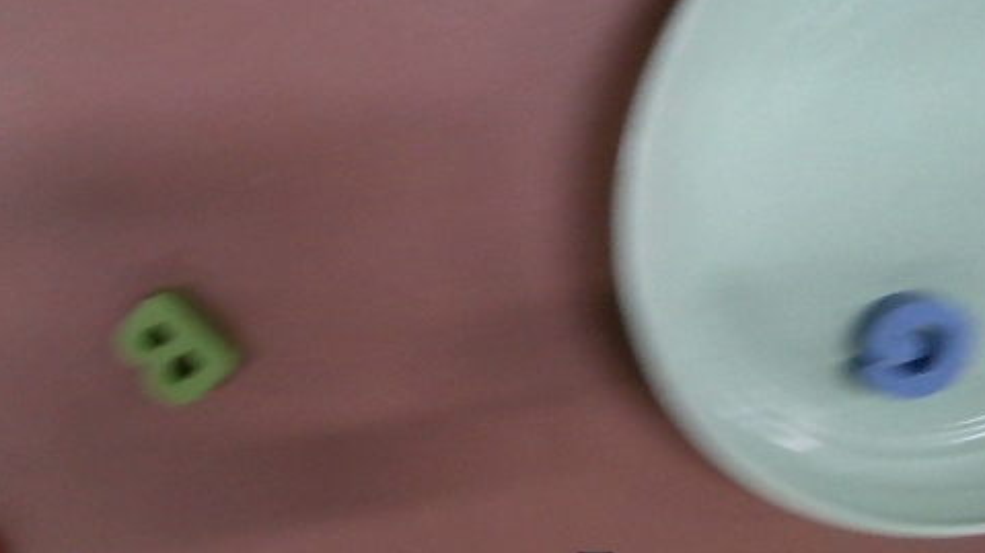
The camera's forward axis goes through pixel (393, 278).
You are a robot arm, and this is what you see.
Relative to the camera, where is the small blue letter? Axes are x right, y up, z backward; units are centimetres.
(14.9, -1.8, -22.6)

